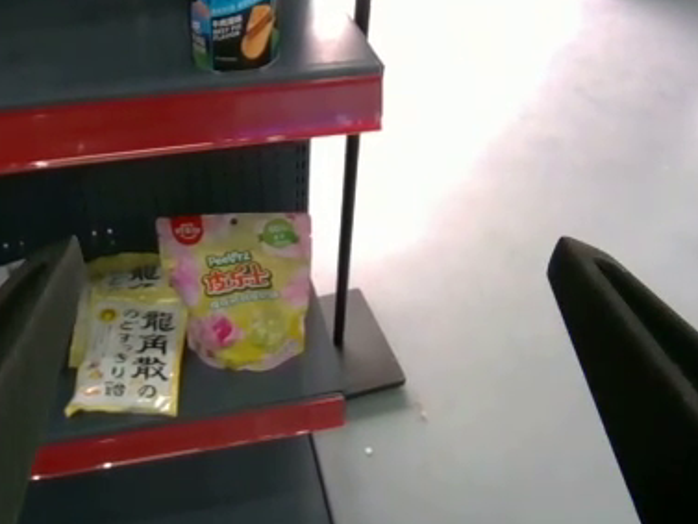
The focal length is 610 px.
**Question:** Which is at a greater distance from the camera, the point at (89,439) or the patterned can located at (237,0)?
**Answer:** It's the point at (89,439).

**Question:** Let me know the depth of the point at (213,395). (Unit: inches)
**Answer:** Approximately 28.6 inches.

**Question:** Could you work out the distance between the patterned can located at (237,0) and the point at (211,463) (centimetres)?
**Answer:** 89.5 centimetres

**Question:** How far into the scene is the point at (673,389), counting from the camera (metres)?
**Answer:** I'd say 0.095 metres.

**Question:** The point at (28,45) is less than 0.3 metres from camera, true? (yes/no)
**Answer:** No.

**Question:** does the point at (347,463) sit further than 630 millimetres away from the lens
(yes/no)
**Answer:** Yes.

